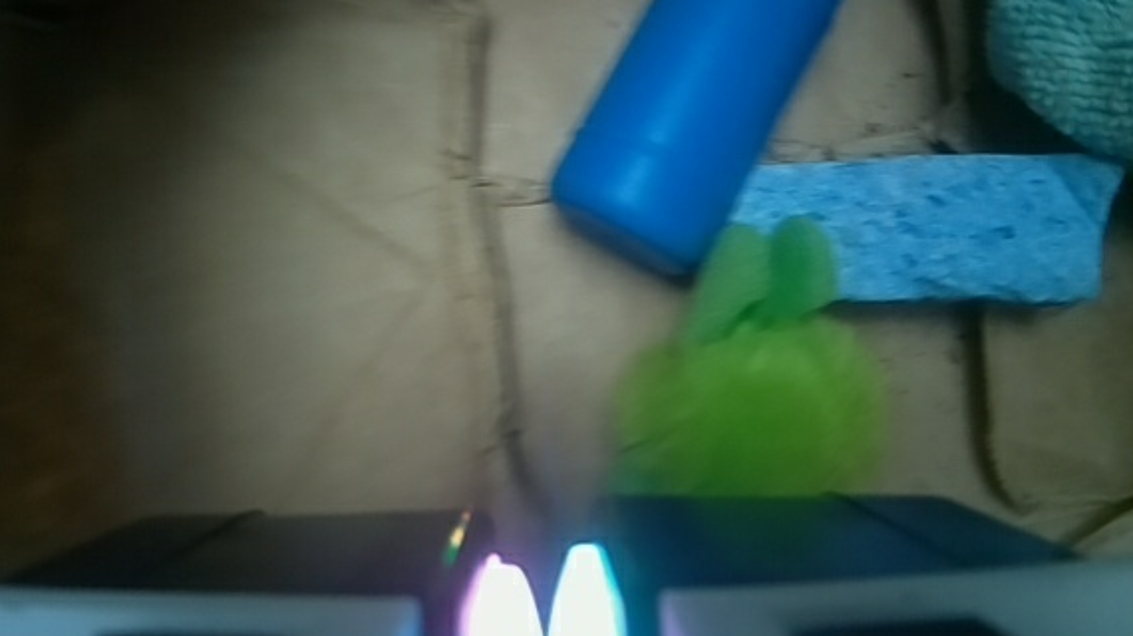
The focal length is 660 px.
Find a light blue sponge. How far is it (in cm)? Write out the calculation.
Location: (923, 225)
Endpoints: (927, 156), (927, 299)
Apparent span = 299 - 156 = 143 px
True span ≈ 2.7 cm
Distance = focal length * true span / apparent span = 660 * 2.7 / 143 = 12.5 cm
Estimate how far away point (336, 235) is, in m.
0.15
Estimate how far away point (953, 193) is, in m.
0.12
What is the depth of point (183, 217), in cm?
16.1
